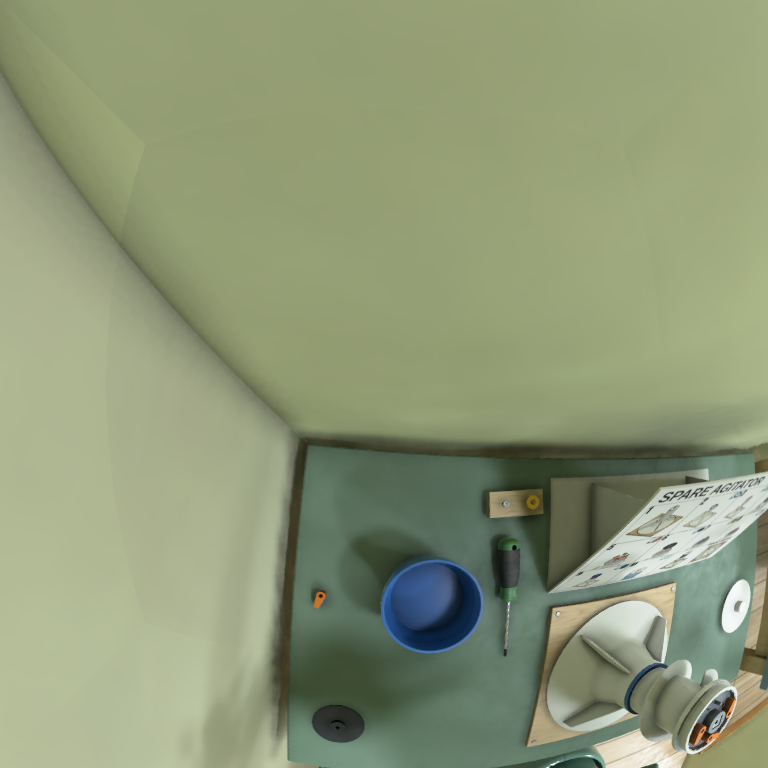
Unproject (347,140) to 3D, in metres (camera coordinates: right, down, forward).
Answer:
(-0.012, -0.081, 0.098)

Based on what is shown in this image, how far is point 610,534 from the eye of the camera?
433mm

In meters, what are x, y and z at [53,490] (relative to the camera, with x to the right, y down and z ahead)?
(-0.154, 0.050, 0.108)

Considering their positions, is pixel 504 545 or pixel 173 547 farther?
pixel 504 545

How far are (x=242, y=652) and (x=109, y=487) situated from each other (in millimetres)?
310

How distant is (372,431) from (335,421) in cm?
6.5

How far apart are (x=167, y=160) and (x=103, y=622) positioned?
9.31 inches

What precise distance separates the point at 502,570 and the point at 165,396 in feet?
1.60

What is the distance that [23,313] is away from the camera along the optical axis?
0.09m

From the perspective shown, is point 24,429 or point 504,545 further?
point 504,545

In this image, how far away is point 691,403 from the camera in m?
0.30

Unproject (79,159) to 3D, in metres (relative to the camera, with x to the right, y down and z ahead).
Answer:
(-0.129, -0.095, 0.088)

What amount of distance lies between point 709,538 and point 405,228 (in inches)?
26.18

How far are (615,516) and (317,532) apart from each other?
457 mm

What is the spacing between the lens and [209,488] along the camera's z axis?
275 millimetres

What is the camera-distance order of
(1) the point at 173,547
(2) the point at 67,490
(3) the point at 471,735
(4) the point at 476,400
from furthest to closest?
(3) the point at 471,735, (4) the point at 476,400, (1) the point at 173,547, (2) the point at 67,490

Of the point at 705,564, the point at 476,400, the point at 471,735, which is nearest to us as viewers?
the point at 476,400

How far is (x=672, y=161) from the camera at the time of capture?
78 millimetres

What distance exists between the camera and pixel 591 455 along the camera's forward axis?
61.2cm

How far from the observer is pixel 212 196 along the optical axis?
12.1 centimetres

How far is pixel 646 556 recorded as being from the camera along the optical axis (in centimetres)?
37.9

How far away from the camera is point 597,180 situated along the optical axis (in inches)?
3.85

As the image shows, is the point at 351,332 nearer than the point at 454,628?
Yes
